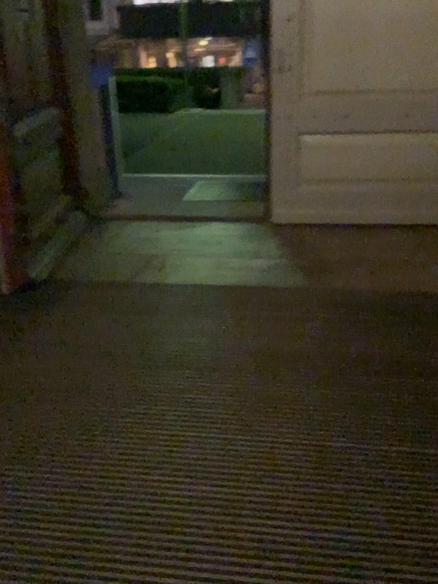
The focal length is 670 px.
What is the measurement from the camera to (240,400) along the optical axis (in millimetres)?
2641

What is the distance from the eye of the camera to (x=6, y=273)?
3738 mm

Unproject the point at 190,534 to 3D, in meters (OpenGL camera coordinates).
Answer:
(-0.08, -0.70, -1.97)

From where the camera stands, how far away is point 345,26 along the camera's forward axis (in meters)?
4.28

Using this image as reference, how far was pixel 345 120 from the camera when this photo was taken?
14.7ft

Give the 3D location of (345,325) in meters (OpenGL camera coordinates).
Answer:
(0.61, -0.16, -3.22)

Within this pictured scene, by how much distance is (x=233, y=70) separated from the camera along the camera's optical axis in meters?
4.67

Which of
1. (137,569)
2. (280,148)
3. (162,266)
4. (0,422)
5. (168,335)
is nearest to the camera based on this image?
(137,569)

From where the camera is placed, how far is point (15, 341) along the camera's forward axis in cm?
315

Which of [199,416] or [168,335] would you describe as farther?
[168,335]

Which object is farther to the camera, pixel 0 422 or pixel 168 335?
pixel 168 335

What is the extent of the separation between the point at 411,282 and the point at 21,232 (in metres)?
2.34

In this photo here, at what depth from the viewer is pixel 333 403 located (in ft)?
8.52

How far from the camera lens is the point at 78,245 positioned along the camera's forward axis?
438 cm

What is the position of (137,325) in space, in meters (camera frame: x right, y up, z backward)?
(-0.40, -0.17, -3.28)

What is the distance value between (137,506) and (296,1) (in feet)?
11.2

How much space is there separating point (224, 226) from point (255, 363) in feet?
6.38

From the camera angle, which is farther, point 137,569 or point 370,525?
point 370,525

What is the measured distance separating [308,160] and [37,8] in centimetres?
207

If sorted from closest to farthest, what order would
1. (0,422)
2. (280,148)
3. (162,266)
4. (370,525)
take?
(370,525)
(0,422)
(162,266)
(280,148)

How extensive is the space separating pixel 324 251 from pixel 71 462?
7.84ft

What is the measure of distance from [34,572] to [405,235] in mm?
3332

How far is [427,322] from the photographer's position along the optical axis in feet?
10.5
